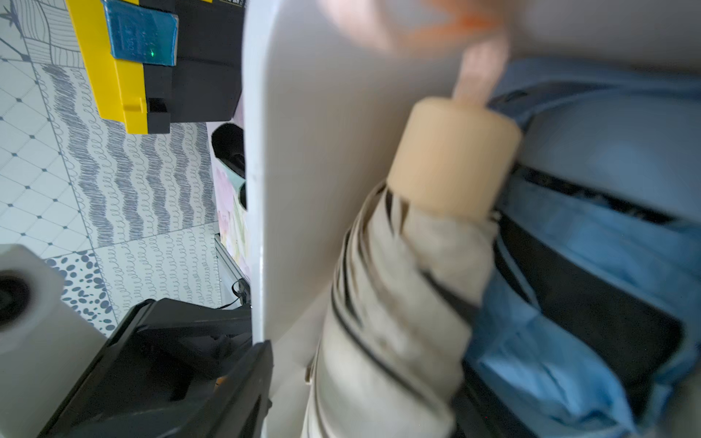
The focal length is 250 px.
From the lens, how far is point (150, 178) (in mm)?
594

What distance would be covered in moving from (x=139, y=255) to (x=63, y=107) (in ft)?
1.10

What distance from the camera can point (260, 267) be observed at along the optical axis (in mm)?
84

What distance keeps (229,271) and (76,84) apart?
482 mm

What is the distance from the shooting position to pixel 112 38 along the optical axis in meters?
0.25

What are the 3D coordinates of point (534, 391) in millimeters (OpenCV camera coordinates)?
(57, 51, 75)

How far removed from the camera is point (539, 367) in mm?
73

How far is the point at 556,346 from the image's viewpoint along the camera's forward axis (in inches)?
2.80

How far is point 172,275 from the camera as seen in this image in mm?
711

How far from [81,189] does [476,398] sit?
75.9 centimetres

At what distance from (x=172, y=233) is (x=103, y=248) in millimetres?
137

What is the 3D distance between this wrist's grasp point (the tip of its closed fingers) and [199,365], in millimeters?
129

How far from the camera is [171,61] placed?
0.29 m

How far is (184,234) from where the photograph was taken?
695 millimetres

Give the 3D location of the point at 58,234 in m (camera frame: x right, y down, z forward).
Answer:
(-0.613, 0.040, 0.519)

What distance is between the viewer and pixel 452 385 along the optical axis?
0.215 feet

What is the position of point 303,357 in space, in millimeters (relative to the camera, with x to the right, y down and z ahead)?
(-20, 63, 116)

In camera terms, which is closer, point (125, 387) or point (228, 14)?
point (125, 387)

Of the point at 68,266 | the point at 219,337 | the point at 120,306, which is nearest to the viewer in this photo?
the point at 219,337

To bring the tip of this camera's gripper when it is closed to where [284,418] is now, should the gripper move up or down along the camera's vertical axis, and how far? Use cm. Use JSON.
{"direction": "down", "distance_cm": 4.8}

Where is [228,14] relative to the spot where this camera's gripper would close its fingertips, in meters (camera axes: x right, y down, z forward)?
(-0.138, -0.266, 0.188)

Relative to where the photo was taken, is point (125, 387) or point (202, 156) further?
point (202, 156)

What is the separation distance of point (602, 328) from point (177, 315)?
19.3cm

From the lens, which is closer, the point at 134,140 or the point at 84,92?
the point at 84,92

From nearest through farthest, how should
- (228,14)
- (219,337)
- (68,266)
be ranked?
(219,337), (228,14), (68,266)

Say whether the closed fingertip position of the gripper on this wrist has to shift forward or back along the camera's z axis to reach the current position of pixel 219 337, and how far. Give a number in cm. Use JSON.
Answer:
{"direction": "forward", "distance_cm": 7.2}

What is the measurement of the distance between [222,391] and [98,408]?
0.11 metres
